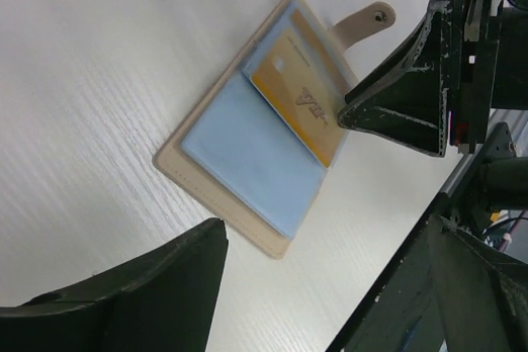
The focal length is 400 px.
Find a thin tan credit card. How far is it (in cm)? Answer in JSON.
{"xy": [289, 79], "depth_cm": 27.1}
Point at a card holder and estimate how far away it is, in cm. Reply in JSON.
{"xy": [233, 155], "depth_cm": 23.7}
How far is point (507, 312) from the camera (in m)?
0.082
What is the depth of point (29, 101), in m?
0.172
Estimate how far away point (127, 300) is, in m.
0.077
